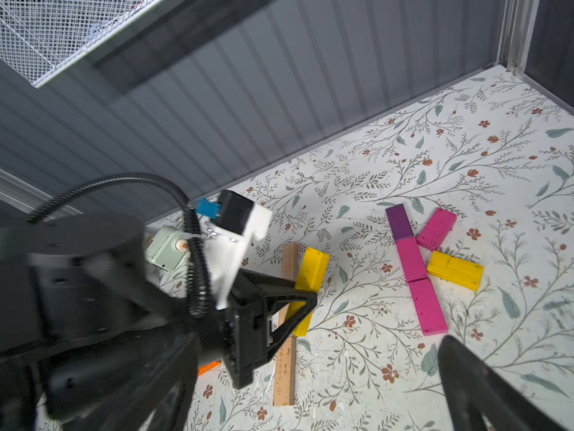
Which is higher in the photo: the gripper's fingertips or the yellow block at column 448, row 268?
The yellow block at column 448, row 268.
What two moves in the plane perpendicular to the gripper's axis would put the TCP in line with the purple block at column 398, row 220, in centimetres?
Right by 12.4 centimeters and down by 9.8 centimeters.
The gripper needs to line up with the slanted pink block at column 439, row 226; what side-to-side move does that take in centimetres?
Right by 17.4 centimeters.
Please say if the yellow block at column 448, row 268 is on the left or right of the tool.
Right.
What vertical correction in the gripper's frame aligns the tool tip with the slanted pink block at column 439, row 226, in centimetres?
Down by 9.0 centimeters.
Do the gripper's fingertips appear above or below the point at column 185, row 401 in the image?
Above.
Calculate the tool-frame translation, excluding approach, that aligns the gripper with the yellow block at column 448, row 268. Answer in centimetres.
Right by 17.0 centimeters and down by 11.8 centimeters.
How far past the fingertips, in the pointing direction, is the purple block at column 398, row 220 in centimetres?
28.0 centimeters.
